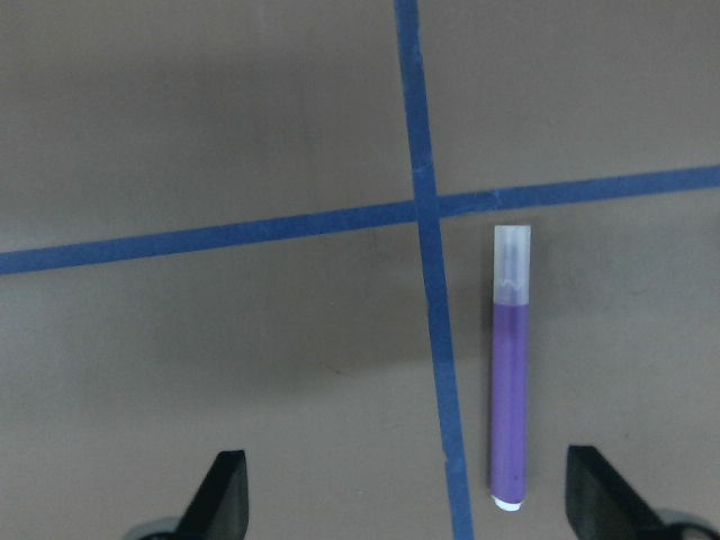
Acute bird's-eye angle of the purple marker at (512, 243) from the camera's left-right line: 89 degrees
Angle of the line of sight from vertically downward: 6 degrees
